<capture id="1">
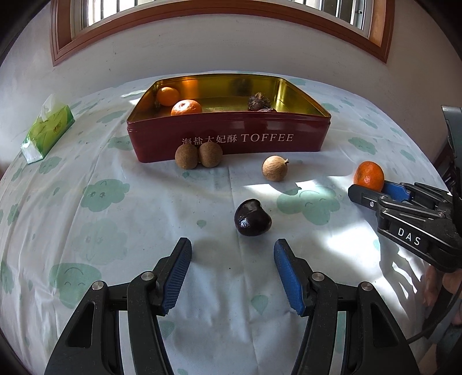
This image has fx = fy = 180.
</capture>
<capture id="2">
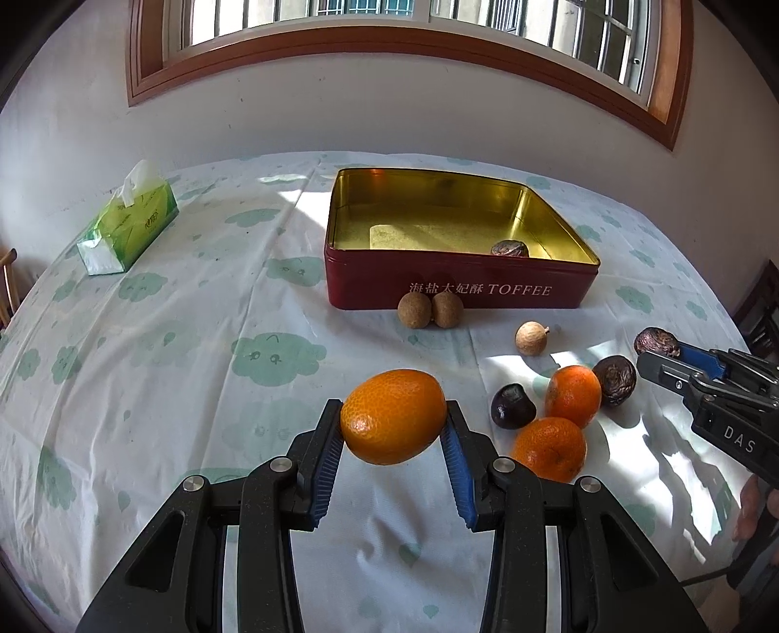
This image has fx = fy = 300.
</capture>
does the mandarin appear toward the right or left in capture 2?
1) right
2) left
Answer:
1
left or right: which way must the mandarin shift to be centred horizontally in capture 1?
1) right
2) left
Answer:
2
